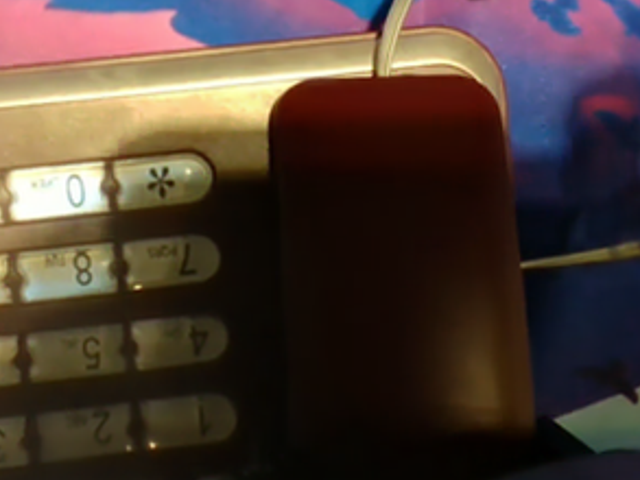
| depth reading for the spot at pixel column 627, row 51 (centimetres) | 26.0 |
| depth reading for the spot at pixel column 621, row 94 (centimetres) | 26.3 |
| depth reading for the spot at pixel column 597, row 343 (centimetres) | 28.2 |
